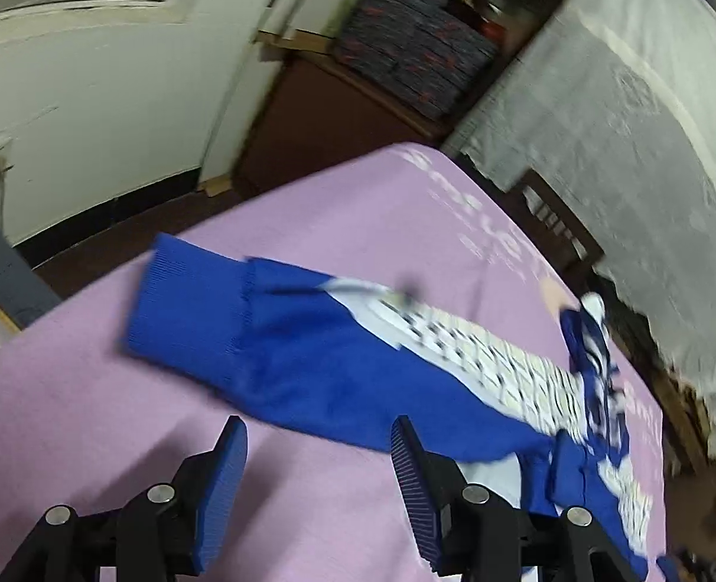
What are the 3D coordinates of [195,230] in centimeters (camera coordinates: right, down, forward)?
(-10.2, -4.1, 21.4)

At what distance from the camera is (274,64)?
3.668 feet

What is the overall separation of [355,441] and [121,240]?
4.053 feet

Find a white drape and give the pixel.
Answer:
(644,138)

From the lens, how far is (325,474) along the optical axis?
6.32 inches

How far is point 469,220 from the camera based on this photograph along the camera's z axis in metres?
0.516

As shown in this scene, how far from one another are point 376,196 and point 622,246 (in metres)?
1.048

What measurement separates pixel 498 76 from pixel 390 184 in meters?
0.983

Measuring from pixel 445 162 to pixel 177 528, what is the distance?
2.142 feet

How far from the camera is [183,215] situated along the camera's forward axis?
1300mm

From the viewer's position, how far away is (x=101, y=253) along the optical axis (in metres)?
0.993

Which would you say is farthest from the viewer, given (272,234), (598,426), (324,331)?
(598,426)

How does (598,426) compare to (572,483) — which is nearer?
(572,483)

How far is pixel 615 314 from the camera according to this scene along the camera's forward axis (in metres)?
1.111

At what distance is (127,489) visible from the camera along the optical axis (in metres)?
0.106

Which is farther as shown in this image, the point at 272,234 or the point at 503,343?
the point at 503,343

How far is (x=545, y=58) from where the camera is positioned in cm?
81.0

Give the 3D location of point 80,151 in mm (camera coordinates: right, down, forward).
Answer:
(-731, -411, 724)

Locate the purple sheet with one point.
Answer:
[83,493]
